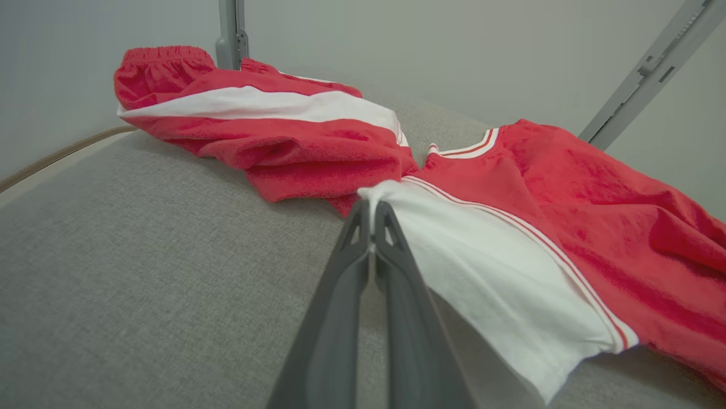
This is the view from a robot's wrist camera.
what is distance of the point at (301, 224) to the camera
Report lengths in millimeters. 194 millimeters
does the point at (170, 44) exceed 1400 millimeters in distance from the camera No
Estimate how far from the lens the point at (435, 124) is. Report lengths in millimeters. 352 millimeters
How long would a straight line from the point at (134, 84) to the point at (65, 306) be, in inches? 6.4 inches
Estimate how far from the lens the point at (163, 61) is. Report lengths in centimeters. 20.9 centimeters
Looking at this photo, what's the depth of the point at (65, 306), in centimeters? 13.5 centimeters
